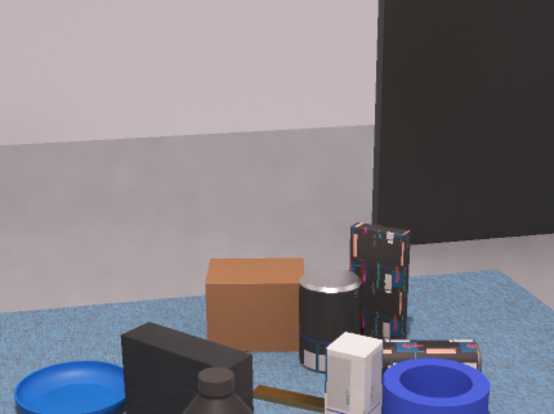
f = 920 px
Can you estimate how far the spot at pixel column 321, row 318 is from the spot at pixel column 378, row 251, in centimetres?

11.8

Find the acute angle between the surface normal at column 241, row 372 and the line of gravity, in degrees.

90

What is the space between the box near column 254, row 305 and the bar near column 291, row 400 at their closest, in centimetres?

10.2

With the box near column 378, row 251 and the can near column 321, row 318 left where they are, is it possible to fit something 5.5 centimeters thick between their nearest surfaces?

nope

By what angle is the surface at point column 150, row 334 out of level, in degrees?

0

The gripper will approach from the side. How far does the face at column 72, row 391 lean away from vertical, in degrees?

90

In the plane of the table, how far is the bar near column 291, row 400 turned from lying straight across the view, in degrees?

24

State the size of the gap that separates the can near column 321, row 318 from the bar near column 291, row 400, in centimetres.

6.5

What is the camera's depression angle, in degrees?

16

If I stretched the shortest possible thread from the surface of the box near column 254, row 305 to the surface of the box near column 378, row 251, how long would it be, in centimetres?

5.6

